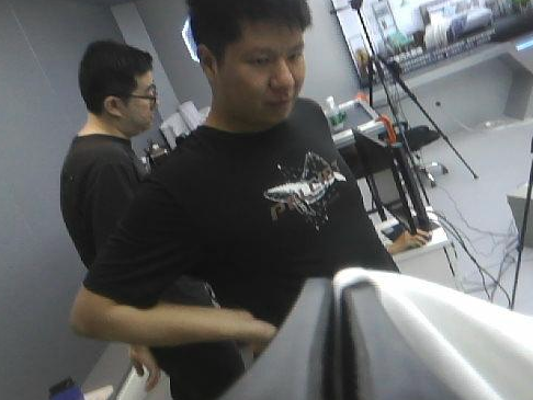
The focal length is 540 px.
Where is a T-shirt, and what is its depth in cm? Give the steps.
Position in the image: (256, 214)
Opposite edges: (181, 147), (260, 318)
Apparent size = sqrt((260 - 181)**2 + (318 - 147)**2) = 188 px
Actual size ~ 27.1 cm
Depth = focal length * actual size / apparent size = 540 * 27.1 / 188 = 77.8 cm
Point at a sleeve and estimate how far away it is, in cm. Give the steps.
Position in the image: (154, 247)
Opposite edges: (118, 302), (179, 206)
Apparent size = sqrt((179 - 118)**2 + (302 - 206)**2) = 114 px
Actual size ~ 14.4 cm
Depth = focal length * actual size / apparent size = 540 * 14.4 / 114 = 68.2 cm
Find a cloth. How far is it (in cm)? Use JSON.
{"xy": [102, 175], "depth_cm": 109.7}
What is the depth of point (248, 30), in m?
0.67
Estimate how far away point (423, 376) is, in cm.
7.8
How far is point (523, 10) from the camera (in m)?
3.97
